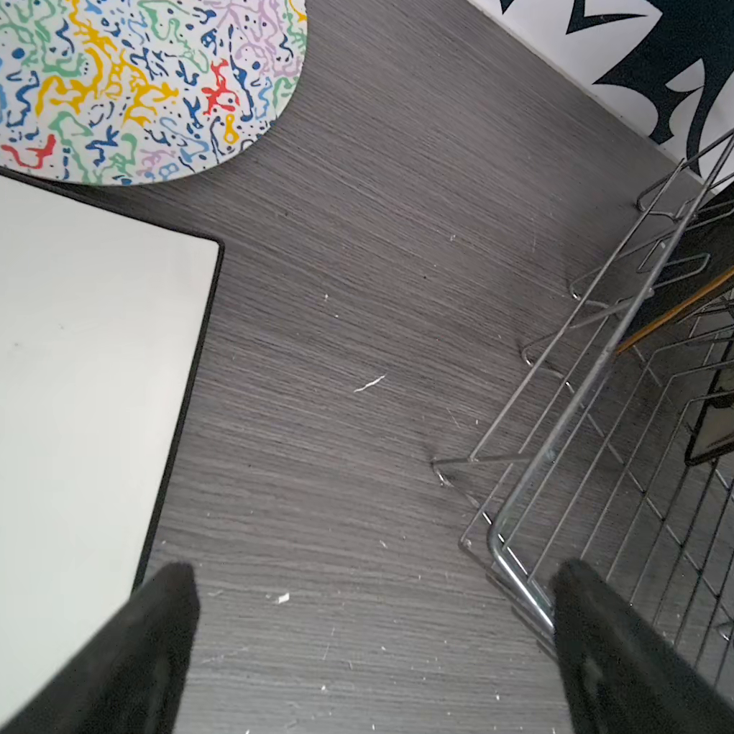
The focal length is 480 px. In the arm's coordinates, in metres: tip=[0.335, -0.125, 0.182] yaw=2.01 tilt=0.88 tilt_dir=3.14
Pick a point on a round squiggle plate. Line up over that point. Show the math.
Round squiggle plate: pixel (85, 40)
Where the gripper would land: (206, 528)
Offset right in the image ≈ -0.084 m
Offset up in the image ≈ 0.228 m
Image right, in the arm's axes = (cos(yaw), sin(yaw)) = (cos(2.01), sin(2.01)) = (-0.425, 0.905)
Image up, in the arm's axes = (-sin(yaw), cos(yaw)) = (-0.905, -0.425)
Move = offset right × image right + offset up × image up = -0.084 × (-0.425, 0.905) + 0.228 × (-0.905, -0.425) = (-0.171, -0.173) m
Goal = tip + move = (0.335, -0.125) + (-0.171, -0.173) = (0.164, -0.298) m
Distance to move = √((-0.171)² + (-0.173)²) = 0.243 m
Lined up before moving (within 0.02 m)? 0.243 ≥ 0.02, so no
